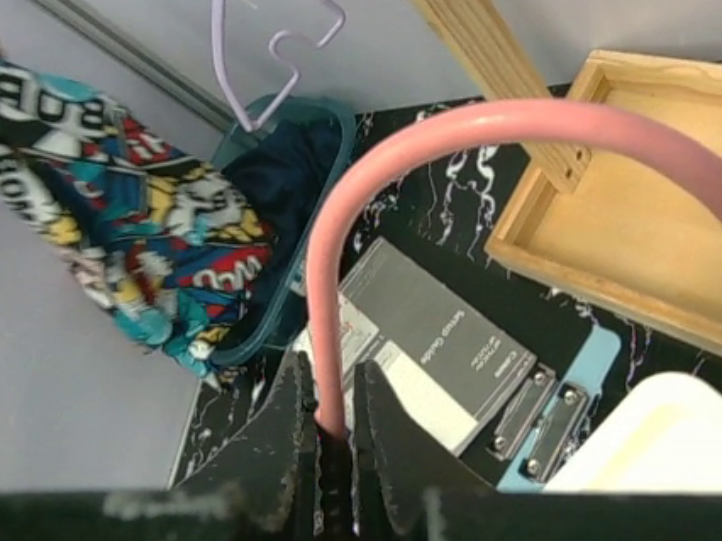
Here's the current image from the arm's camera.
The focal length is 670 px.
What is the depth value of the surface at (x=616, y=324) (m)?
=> About 0.625m.
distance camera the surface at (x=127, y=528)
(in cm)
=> About 3.2cm.
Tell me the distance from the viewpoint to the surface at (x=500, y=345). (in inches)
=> About 26.5in.
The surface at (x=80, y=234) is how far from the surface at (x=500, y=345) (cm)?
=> About 44.5cm.
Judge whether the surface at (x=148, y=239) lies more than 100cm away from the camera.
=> No.
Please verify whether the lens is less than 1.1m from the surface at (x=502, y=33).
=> Yes.
